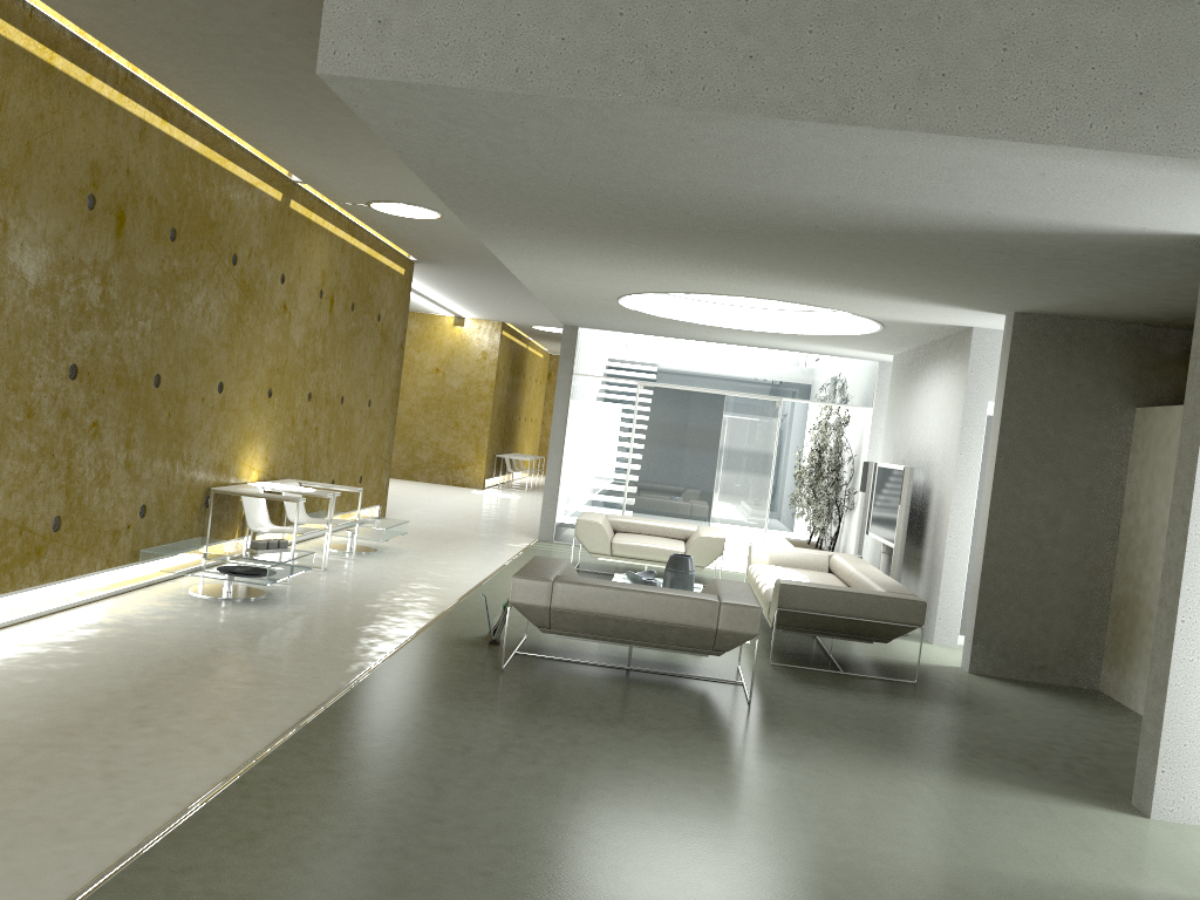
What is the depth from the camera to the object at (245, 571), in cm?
725.9
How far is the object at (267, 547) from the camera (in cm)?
761.1
